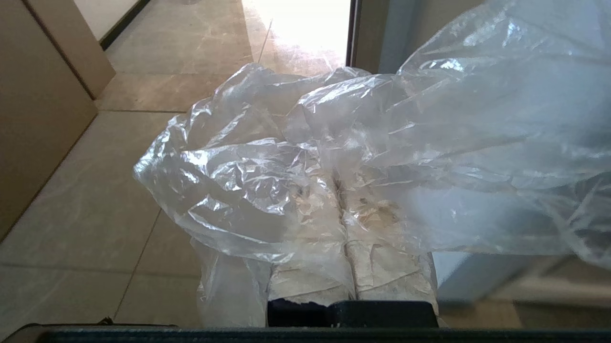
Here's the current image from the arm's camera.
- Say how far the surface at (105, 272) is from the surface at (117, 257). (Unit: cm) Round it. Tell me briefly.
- My estimate is 4cm.
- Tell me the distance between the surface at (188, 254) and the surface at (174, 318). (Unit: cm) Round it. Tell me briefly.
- Just about 16cm.
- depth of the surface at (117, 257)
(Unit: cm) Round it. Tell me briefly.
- The depth is 79cm.
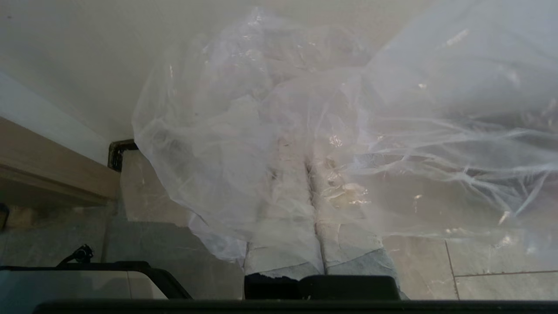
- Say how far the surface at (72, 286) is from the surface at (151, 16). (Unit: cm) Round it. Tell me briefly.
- My estimate is 41cm.
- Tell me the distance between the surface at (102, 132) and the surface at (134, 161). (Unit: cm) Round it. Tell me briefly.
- Just about 11cm.
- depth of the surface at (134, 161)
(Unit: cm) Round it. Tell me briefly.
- The depth is 74cm.
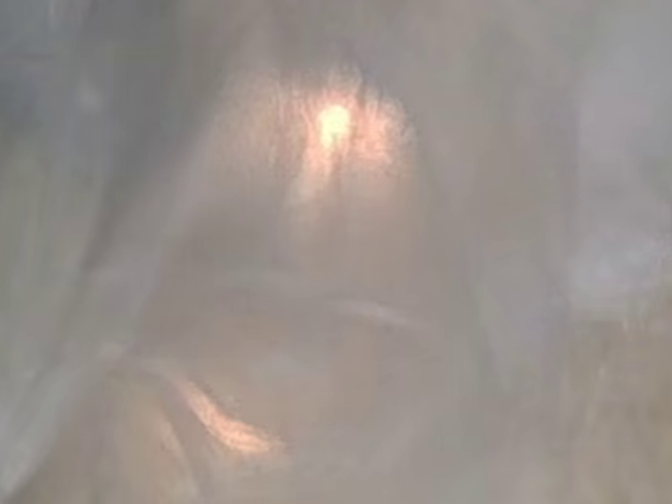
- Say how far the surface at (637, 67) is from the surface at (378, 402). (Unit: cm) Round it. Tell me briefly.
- My estimate is 21cm.
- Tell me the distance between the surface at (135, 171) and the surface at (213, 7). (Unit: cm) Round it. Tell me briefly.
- Just about 8cm.
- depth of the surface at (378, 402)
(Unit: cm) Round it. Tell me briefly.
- The depth is 56cm.
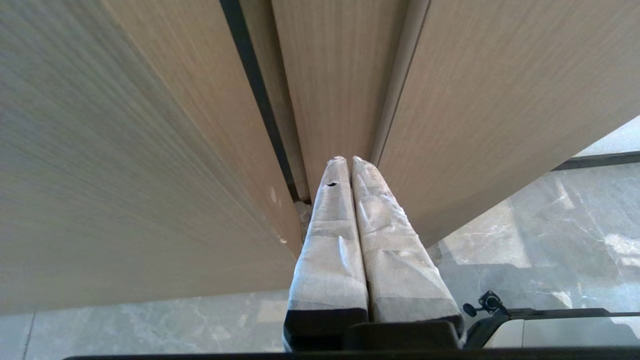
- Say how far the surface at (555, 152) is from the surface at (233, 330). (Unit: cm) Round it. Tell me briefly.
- My estimate is 64cm.
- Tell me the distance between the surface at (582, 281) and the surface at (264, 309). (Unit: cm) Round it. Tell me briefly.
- Just about 65cm.
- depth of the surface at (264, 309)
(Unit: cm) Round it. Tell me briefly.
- The depth is 68cm.
